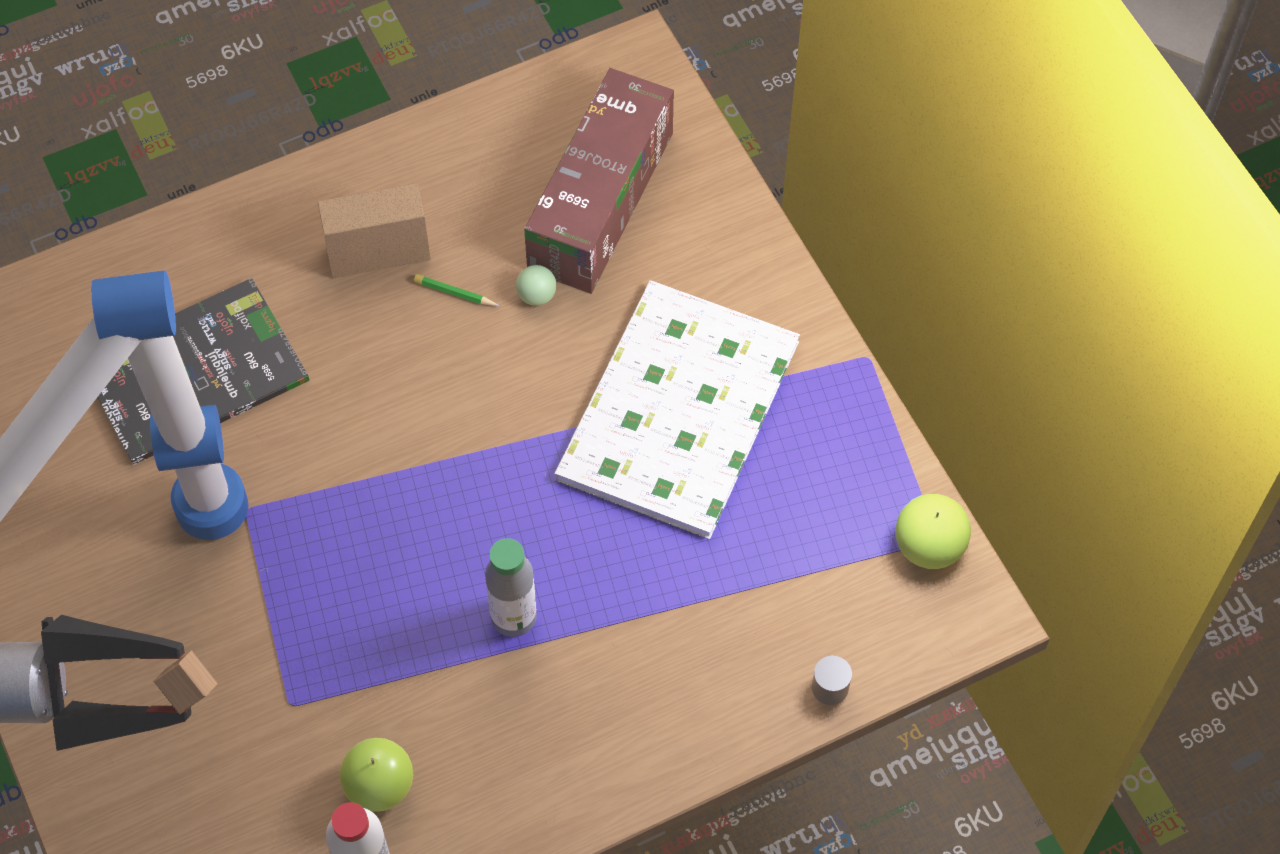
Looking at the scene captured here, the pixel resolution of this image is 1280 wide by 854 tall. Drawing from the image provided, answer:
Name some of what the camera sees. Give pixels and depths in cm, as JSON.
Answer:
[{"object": "cylinder", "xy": [831, 680], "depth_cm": 210.5}, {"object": "pencil", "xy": [452, 290], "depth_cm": 232.5}]

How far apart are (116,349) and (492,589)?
0.421 meters

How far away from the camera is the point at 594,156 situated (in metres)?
2.317

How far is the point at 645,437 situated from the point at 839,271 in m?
0.732

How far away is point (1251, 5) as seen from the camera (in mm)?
3135

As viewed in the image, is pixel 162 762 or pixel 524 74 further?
pixel 524 74

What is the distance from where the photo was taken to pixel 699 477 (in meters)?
2.220

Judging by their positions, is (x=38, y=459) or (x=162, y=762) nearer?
(x=38, y=459)

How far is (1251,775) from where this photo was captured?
3.054 m

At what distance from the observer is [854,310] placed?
9.539 feet

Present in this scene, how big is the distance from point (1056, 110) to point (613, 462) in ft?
1.722

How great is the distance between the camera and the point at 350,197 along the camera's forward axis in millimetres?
2290

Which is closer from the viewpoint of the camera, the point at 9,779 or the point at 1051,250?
the point at 1051,250

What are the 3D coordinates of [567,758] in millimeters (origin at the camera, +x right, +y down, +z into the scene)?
(-65, 297, 2106)

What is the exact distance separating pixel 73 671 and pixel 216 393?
0.304 metres

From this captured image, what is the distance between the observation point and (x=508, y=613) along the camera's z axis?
211.1cm

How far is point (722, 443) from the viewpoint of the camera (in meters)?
2.237

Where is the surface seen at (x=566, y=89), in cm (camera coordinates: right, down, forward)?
(-7.7, -35.2, 245.1)
